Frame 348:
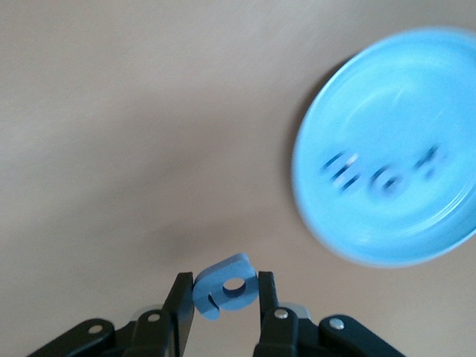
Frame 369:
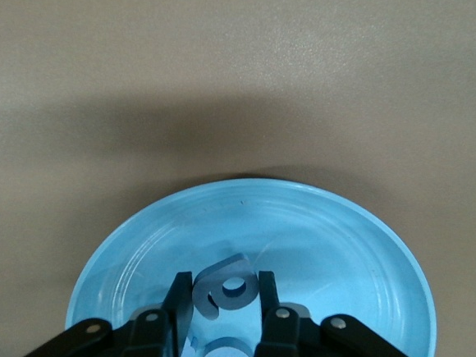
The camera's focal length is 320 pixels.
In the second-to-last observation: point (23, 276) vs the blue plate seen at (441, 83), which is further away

Point (23, 276).

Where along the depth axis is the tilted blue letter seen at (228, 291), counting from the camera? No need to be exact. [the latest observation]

Roughly 16 cm.

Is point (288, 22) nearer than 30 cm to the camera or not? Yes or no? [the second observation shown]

Yes.

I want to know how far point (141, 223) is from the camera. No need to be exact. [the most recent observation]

Roughly 16 cm.

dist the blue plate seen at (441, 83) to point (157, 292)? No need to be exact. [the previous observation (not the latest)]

Roughly 32 cm.

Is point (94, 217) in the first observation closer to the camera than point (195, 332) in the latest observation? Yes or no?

No.

